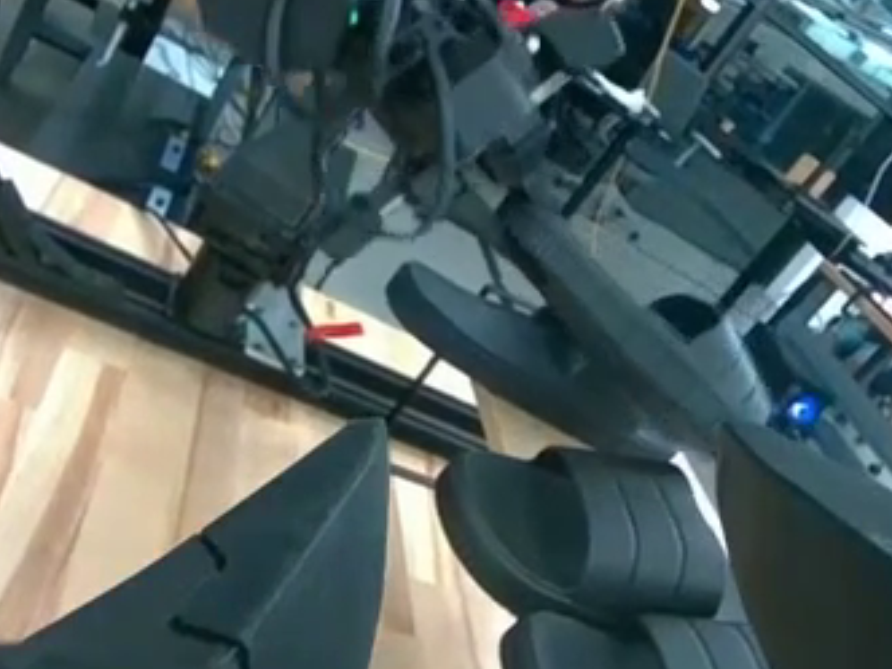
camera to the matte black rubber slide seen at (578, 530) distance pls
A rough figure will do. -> 0.41 m
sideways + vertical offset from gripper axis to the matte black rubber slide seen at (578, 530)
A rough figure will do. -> 0.03 m right and 0.19 m down
